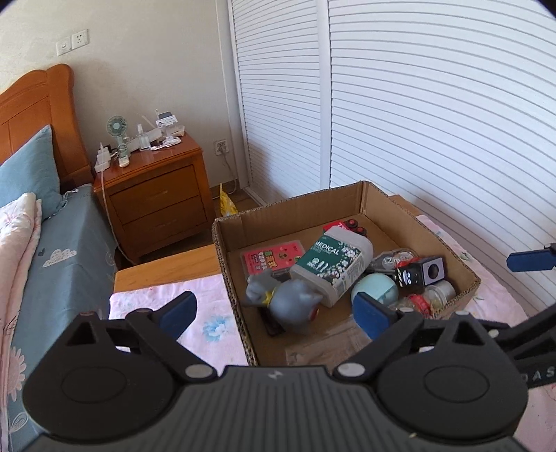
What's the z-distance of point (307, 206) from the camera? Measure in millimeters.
Approximately 386 mm.
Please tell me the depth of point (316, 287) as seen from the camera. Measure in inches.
Around 10.4 in.
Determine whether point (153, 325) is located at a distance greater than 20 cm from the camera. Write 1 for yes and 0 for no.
0
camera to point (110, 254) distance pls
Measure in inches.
33.2 in or so.
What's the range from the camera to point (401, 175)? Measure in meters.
0.564 m, roughly.
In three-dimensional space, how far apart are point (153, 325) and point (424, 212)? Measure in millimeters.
612 mm
